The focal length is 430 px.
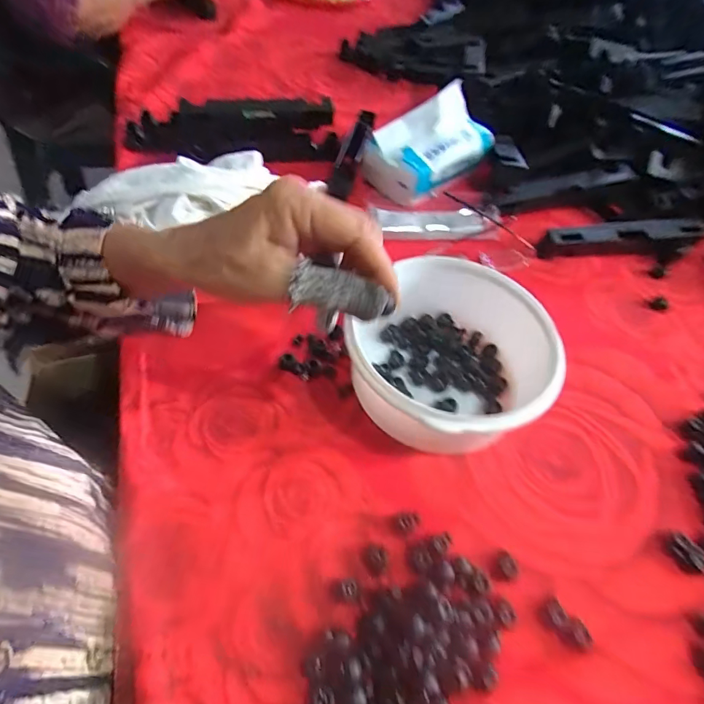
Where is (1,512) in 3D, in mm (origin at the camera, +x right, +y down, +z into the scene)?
(-168, 77, 208)

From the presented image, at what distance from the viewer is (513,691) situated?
0.258m

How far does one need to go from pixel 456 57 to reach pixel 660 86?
318mm

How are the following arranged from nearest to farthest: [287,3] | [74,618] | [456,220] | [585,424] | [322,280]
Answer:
1. [322,280]
2. [74,618]
3. [585,424]
4. [456,220]
5. [287,3]

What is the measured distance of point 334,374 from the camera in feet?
1.265

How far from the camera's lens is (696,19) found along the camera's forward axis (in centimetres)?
70.2

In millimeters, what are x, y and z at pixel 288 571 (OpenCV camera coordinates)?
(-42, 147, 290)

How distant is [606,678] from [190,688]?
0.817ft

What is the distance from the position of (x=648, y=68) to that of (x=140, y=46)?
2.547 ft

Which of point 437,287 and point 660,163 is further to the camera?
point 660,163

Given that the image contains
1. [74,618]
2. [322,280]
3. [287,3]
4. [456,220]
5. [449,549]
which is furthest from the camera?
[287,3]

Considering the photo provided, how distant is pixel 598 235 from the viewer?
0.487 metres

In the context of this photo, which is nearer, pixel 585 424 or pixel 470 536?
pixel 470 536

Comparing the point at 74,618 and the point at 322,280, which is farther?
the point at 74,618

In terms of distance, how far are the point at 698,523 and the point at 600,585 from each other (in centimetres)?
9.7

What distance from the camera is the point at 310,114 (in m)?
0.569

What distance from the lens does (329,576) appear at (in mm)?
290

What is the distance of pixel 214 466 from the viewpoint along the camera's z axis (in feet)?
1.057

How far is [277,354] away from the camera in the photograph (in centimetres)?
39.2

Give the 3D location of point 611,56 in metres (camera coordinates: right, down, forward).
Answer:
(0.389, -0.444, 0.652)

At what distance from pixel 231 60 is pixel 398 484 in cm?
75.3

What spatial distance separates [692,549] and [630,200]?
1.370ft

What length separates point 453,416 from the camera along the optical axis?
0.941ft
